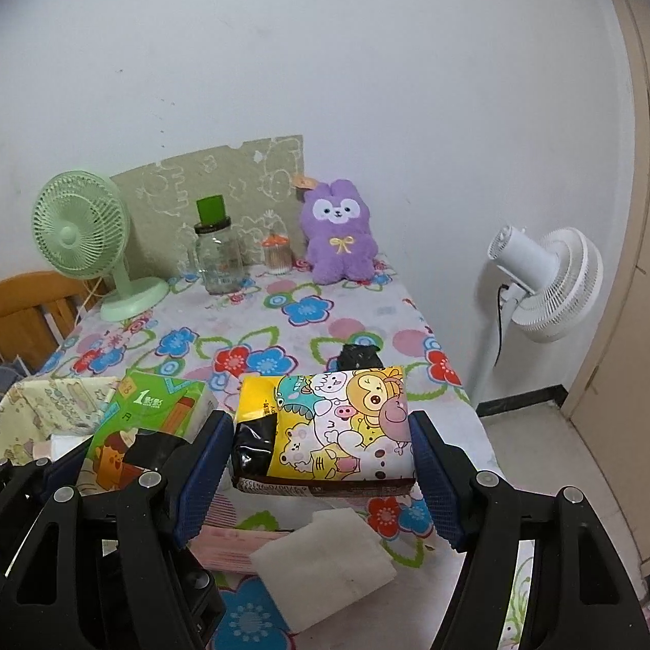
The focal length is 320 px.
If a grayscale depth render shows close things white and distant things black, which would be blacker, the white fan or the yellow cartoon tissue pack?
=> the white fan
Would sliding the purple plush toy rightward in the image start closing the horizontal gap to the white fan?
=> yes
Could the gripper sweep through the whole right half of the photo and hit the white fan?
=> yes
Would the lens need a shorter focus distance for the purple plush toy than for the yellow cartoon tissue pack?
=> no
